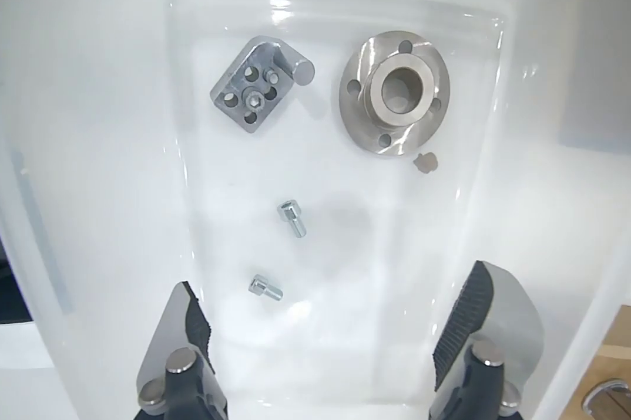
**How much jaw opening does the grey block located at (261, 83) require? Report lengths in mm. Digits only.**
28

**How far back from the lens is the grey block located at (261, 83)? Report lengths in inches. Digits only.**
5.5

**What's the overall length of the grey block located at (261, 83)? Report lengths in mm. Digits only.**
46

